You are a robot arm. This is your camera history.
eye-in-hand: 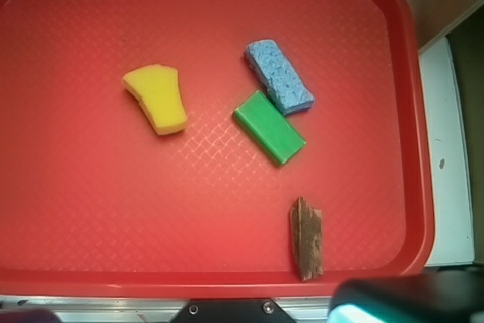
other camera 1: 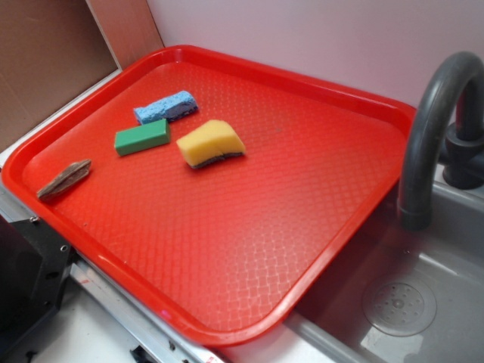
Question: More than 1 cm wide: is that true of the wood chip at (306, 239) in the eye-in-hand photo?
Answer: yep

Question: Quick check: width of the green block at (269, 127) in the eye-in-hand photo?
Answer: 3.1 cm

